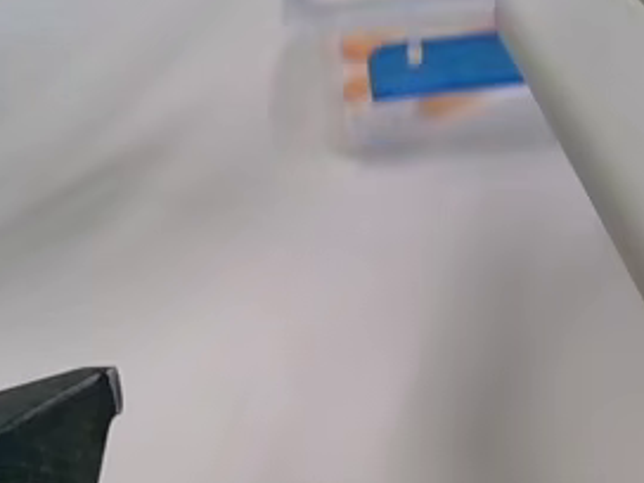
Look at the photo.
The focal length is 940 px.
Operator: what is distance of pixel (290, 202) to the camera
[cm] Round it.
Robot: 37 cm
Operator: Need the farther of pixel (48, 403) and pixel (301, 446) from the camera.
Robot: Pixel (301, 446)
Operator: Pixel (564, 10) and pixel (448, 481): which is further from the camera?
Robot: Pixel (448, 481)
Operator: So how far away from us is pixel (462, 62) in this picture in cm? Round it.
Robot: 34 cm
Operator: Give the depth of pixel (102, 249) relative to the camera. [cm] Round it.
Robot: 36 cm
